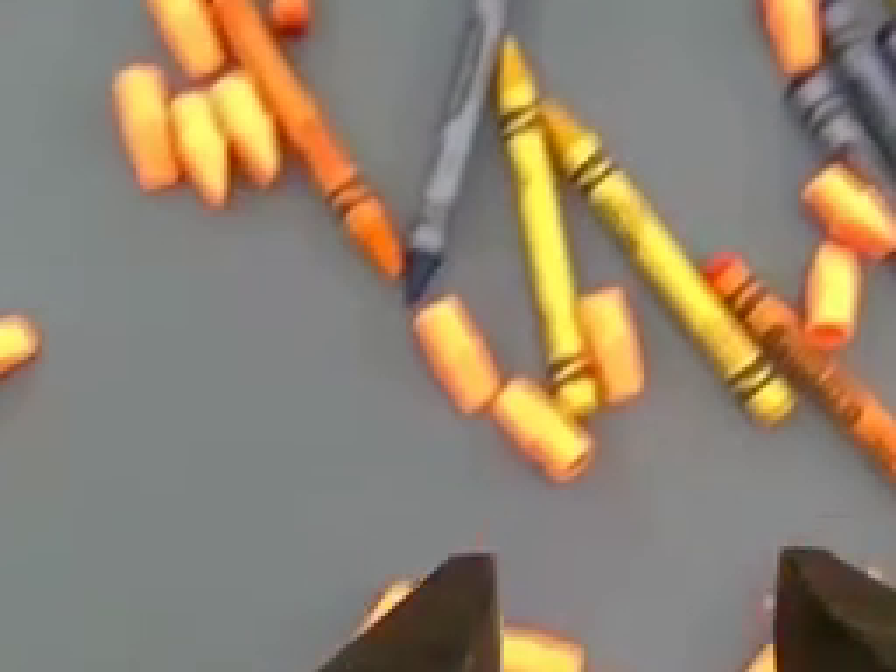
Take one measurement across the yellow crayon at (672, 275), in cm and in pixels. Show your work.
Physical size ≈ 9.4 cm
Edge pixels: (541, 101), (782, 419)
Size in the image = √((782 − 541)² + (419 − 101)²) = 399 px
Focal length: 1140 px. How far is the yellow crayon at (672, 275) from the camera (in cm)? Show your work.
Distance = focal length × physical size ÷ size in the image = 1140 × 9.4 ÷ 399 = 26.9 cm
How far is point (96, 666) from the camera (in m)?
0.241
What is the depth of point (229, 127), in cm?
25.7
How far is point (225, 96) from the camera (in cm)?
25.7
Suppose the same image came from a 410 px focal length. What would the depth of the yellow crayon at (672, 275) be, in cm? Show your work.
Distance = focal length × physical size ÷ size in the image = 410 × 9.4 ÷ 399 = 9.7 cm
